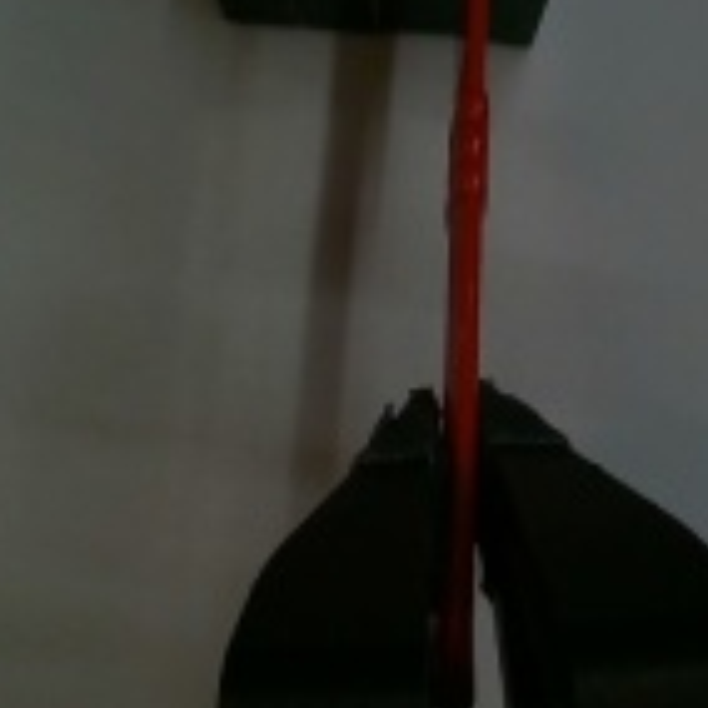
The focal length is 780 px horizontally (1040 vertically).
Which of the surface at (x=620, y=670) and the surface at (x=256, y=486) is at the greater distance from the camera?
1: the surface at (x=256, y=486) 2: the surface at (x=620, y=670)
1
Estimate the distance between the camera and the surface at (x=27, y=645).
1: 1610 mm 2: 817 mm 3: 415 mm 4: 211 mm
4
What is the depth value of the surface at (x=216, y=246)?
1: 324 mm 2: 213 mm 3: 140 mm
2
Camera-to-surface at (x=256, y=461) range?
1: 40 mm 2: 209 mm 3: 121 mm 4: 70 mm
2
distance camera the surface at (x=501, y=37)
1: 331 mm 2: 536 mm 3: 205 mm
3
